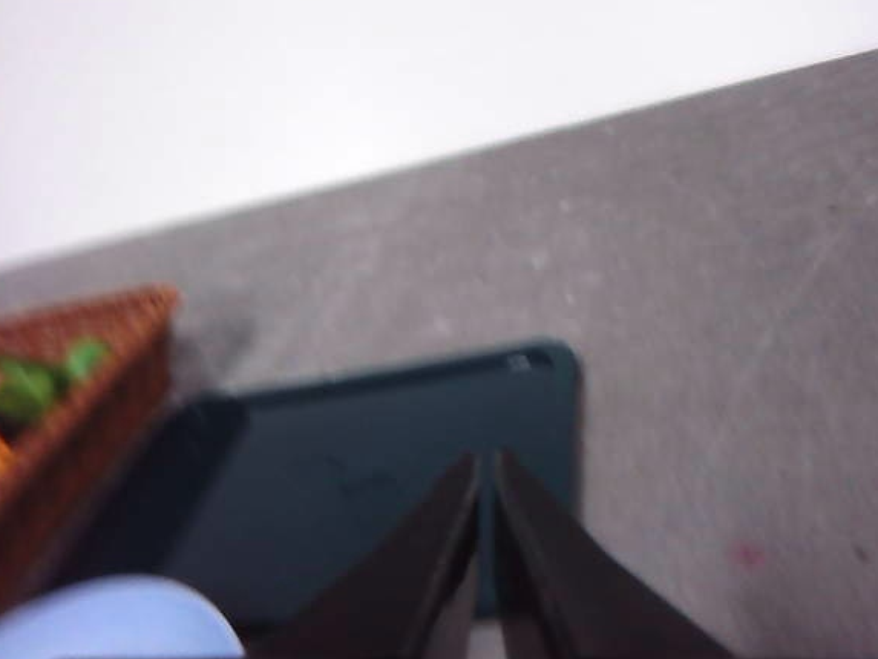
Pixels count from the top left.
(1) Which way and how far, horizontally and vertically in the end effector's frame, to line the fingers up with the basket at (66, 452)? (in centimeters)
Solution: 22 centimeters to the left and 14 centimeters down.
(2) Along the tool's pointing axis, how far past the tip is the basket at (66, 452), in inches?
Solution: 9 inches.
